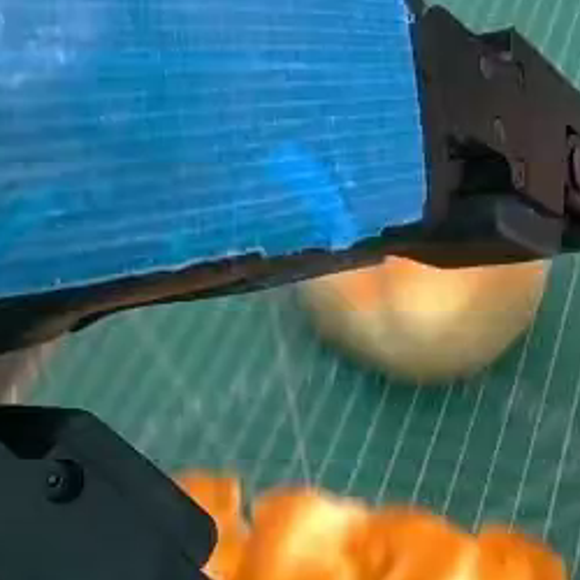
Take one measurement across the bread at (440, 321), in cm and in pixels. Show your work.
True size ≈ 6.8 cm
Edge pixels: (308, 317), (529, 324)
Apparent size = √((529 − 308)² + (324 − 317)²) = 221 px
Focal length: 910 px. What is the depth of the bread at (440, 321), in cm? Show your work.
Depth = focal length × true size ÷ apparent size = 910 × 6.8 ÷ 221 = 28.0 cm
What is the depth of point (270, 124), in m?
0.073
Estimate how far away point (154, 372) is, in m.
0.293
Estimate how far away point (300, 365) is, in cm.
29.1
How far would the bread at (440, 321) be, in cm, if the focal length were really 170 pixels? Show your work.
Depth = focal length × true size ÷ apparent size = 170 × 6.8 ÷ 221 = 5.2 cm
